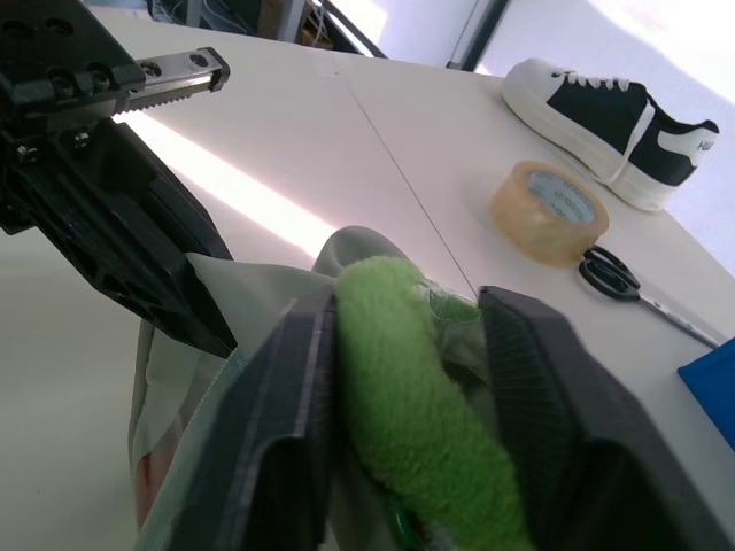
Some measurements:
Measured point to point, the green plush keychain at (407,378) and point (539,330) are 0.9 inches apart.
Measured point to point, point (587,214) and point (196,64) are 16.0 inches apart.
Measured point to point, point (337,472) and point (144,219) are 3.4 inches apart.
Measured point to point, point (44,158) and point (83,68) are 1.0 inches apart.
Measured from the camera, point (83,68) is 4.3 inches away.
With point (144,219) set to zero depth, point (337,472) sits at -1.6 inches.
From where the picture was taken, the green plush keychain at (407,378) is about 3.0 inches away.
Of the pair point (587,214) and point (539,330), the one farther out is point (587,214).
